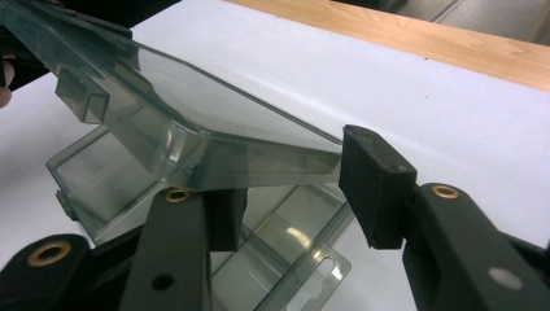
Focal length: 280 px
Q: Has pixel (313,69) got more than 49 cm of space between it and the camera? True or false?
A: false
